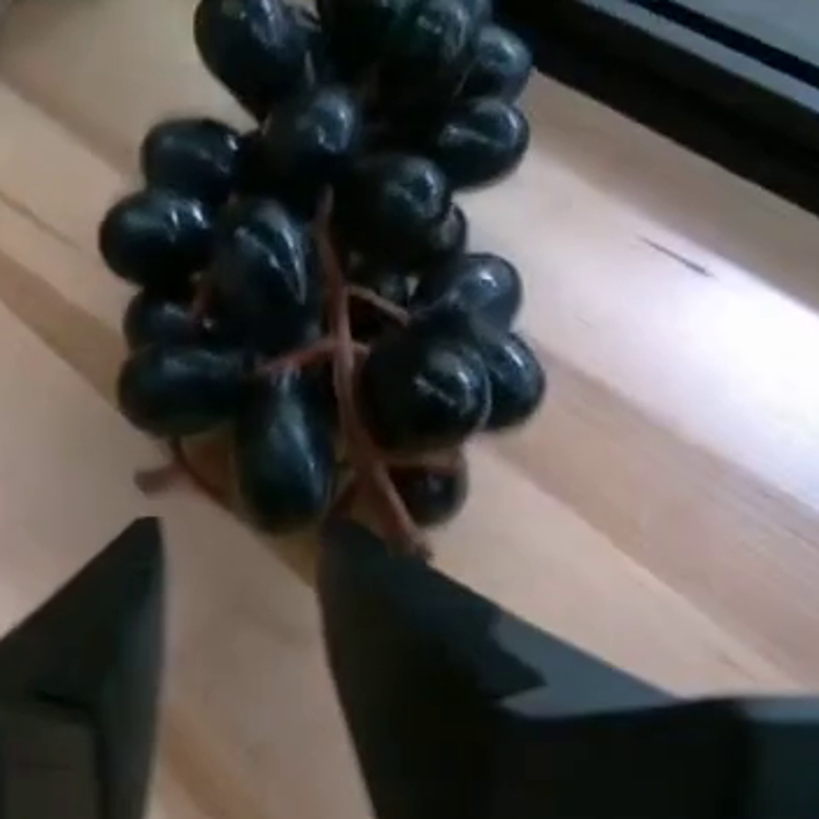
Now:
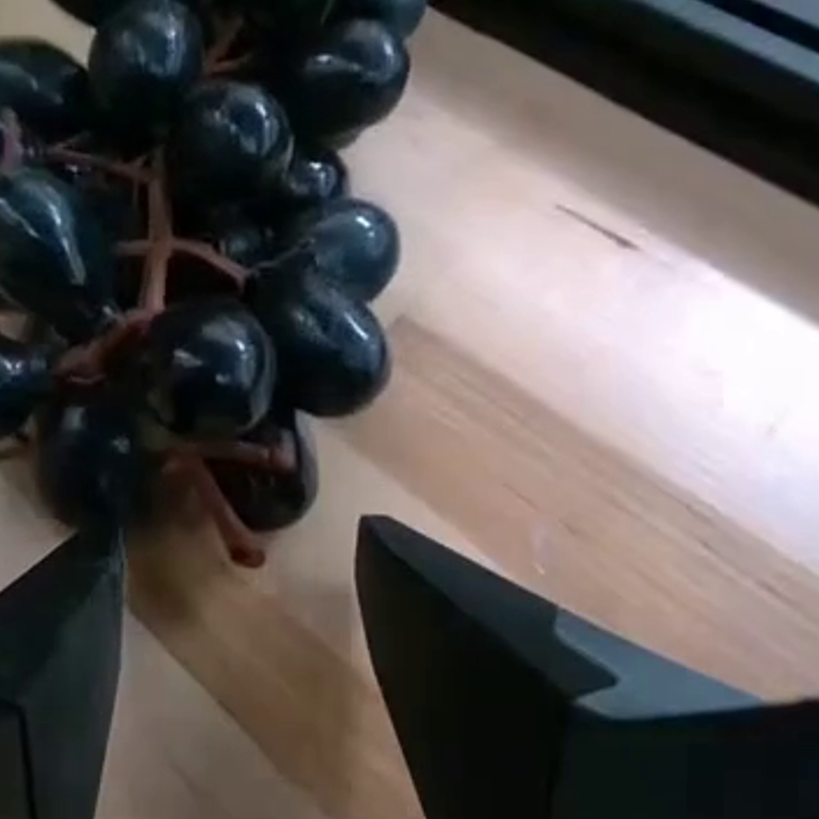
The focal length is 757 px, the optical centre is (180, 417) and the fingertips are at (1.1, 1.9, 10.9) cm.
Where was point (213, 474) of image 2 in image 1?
[392, 480]
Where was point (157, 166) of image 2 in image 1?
[322, 222]
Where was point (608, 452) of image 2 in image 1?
[700, 452]
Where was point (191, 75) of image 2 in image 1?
[354, 148]
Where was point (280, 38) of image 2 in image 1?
[416, 110]
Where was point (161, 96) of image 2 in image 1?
[335, 168]
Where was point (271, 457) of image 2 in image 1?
[449, 465]
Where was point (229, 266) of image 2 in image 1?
[390, 307]
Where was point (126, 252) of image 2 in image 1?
[323, 295]
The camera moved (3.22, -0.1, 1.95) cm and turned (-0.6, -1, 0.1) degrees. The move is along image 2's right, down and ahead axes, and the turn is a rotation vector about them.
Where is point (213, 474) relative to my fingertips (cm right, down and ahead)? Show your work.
In image 1: (392, 480)
Lens distortion: small
With the camera's turn undone = (392, 480) rotated by (0.6, 1, -0.1) degrees = (406, 472)
Parallax in x = 406 - 213 = 193 px
Pixels from centre = 406 - 180 = 226 px
Depth = (focal length · move right - pixels from centre · move ahead) / parallax = (757 · 3.22 - 226 · 1.95) / 193 = (2437.54 - 440.7) / 193 = 1996.84 / 193 = 10.3 cm
Right of the camera = (x - centre x) · depth / focal length = (213 - 180) · 10.3 / 757 = 0.4 cm
Down from the camera = (y - centre y) · depth / focal length = (474 - 417) · 10.3 / 757 = 0.8 cm
From the fingertips = (right, down, depth) - fingertips = (0.4, 0.8, 10.3) - (1.1, 1.9, 10.9) = (-0.7, -1.1, -0.6) cm
Is that point where the fingertips would close? maybe
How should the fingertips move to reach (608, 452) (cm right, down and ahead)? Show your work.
In image 1: (700, 452)
Lens distortion: small
With the camera's turn undone = (700, 452) rotated by (0.6, 1, -0.1) degrees = (720, 444)
Parallax in x = 720 - 608 = 112 px
Pixels from centre = 720 - 180 = 540 px
Depth = (focal length · move right - pixels from centre · move ahead) / parallax = (757 · 3.22 - 540 · 1.95) / 112 = (2437.54 - 1053) / 112 = 1384.54 / 112 = 12.4 cm
Right of the camera = (x - centre x) · depth / focal length = (608 - 180) · 12.4 / 757 = 7.0 cm
Down from the camera = (y - centre y) · depth / focal length = (452 - 417) · 12.4 / 757 = 0.6 cm
From the fingertips = (right, down, depth) - fingertips = (7.0, 0.6, 12.4) - (1.1, 1.9, 10.9) = (5.9, -1.3, 1.5) cm
Is that point where the fingertips would close? no
